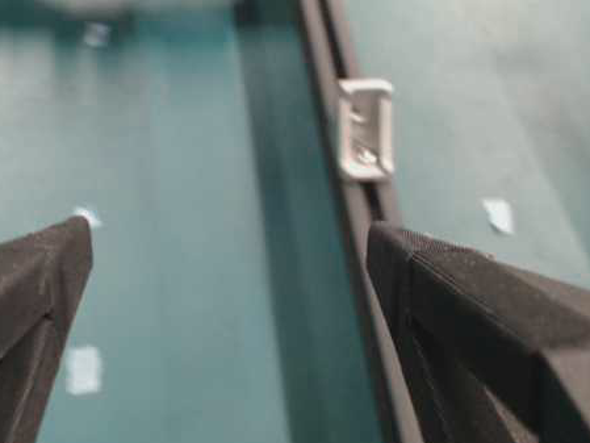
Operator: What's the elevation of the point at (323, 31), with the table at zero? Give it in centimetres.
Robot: 2.8 cm
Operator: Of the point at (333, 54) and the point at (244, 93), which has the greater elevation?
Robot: the point at (333, 54)
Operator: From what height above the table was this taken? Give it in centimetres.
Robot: 26.7 cm
